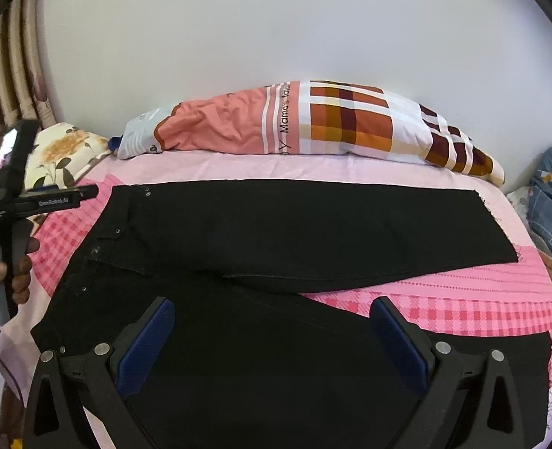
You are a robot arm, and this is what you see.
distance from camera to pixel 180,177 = 437 mm
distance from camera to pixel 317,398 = 163 mm
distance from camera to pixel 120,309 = 209 mm
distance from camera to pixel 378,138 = 413 mm
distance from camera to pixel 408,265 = 267 mm
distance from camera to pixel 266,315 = 224 mm
